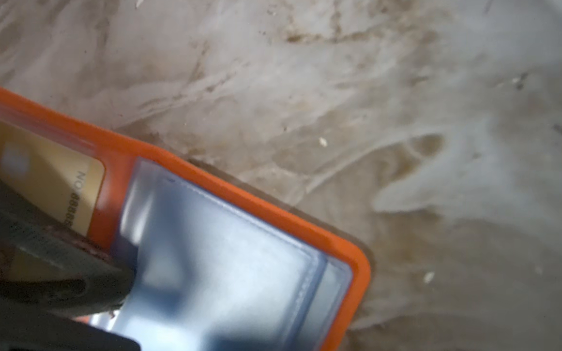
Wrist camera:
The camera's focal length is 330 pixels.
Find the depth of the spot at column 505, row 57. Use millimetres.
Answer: About 85 millimetres from the camera.
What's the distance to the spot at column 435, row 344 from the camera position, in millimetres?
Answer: It's about 87 millimetres away.
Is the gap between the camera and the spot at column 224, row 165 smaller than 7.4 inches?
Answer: Yes
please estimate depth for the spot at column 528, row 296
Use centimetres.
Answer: It's roughly 8.3 centimetres from the lens.
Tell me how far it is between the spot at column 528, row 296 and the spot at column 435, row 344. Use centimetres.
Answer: Straight line: 2.2 centimetres.
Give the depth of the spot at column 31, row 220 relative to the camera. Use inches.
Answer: Close to 3.1 inches.
